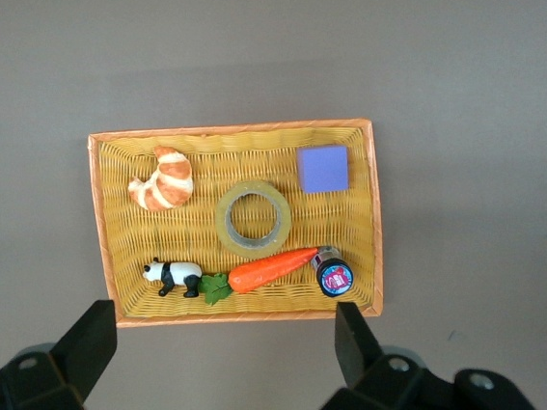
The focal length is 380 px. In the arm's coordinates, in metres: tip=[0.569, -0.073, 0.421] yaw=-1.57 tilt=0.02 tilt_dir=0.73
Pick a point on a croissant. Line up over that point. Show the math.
Croissant: pixel (167, 188)
Going straight down, the gripper lands at: (247, 203)
Offset right in the image ≈ -0.112 m
Offset up in the image ≈ 0.030 m
Image right, in the arm's axes = (cos(yaw), sin(yaw)) = (cos(-1.57), sin(-1.57)) = (0.001, -1.000)
Image up, in the arm's axes = (-sin(yaw), cos(yaw)) = (1.000, 0.001)
Move = offset right × image right + offset up × image up = -0.112 × (0.001, -1.000) + 0.030 × (1.000, 0.001) = (0.030, 0.112) m
New position = tip + move = (0.569, -0.073) + (0.030, 0.112) = (0.599, 0.039) m
Length of the move = √(0.030² + 0.112²) = 0.116 m
Lined up before the move (within 0.02 m)? 0.116 ≥ 0.02, so no
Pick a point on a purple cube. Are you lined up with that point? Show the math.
Purple cube: pixel (321, 164)
Going straight down, the gripper lands at: (247, 203)
Offset right in the image ≈ 0.104 m
Offset up in the image ≈ 0.061 m
Image right, in the arm's axes = (cos(yaw), sin(yaw)) = (cos(-1.57), sin(-1.57)) = (0.001, -1.000)
Image up, in the arm's axes = (-sin(yaw), cos(yaw)) = (1.000, 0.001)
Move = offset right × image right + offset up × image up = 0.104 × (0.001, -1.000) + 0.061 × (1.000, 0.001) = (0.061, -0.104) m
New position = tip + move = (0.569, -0.073) + (0.061, -0.104) = (0.630, -0.177) m
Length of the move = √(0.061² + (-0.104)²) = 0.121 m
Lined up (within 0.02 m)? 0.121 ≥ 0.02, so no
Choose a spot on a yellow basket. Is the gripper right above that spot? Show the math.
Yellow basket: pixel (228, 154)
Going straight down, the gripper lands at: (247, 203)
Offset right in the image ≈ -0.028 m
Offset up in the image ≈ 0.076 m
Image right, in the arm's axes = (cos(yaw), sin(yaw)) = (cos(-1.57), sin(-1.57)) = (0.001, -1.000)
Image up, in the arm's axes = (-sin(yaw), cos(yaw)) = (1.000, 0.001)
Move = offset right × image right + offset up × image up = -0.028 × (0.001, -1.000) + 0.076 × (1.000, 0.001) = (0.076, 0.028) m
New position = tip + move = (0.569, -0.073) + (0.076, 0.028) = (0.645, -0.045) m
Length of the move = √(0.076² + 0.028²) = 0.081 m
Lined up (within 0.02 m)? 0.081 ≥ 0.02, so no
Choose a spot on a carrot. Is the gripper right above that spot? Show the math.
Carrot: pixel (249, 275)
Going straight down, the gripper lands at: (247, 203)
Offset right in the image ≈ 0.001 m
Offset up in the image ≈ -0.105 m
Image right, in the arm's axes = (cos(yaw), sin(yaw)) = (cos(-1.57), sin(-1.57)) = (0.001, -1.000)
Image up, in the arm's axes = (-sin(yaw), cos(yaw)) = (1.000, 0.001)
Move = offset right × image right + offset up × image up = 0.001 × (0.001, -1.000) + (-0.105) × (1.000, 0.001) = (-0.105, -0.001) m
New position = tip + move = (0.569, -0.073) + (-0.105, -0.001) = (0.464, -0.074) m
Length of the move = √((-0.105)² + (-0.001)²) = 0.105 m
Lined up (within 0.02 m)? 0.105 ≥ 0.02, so no
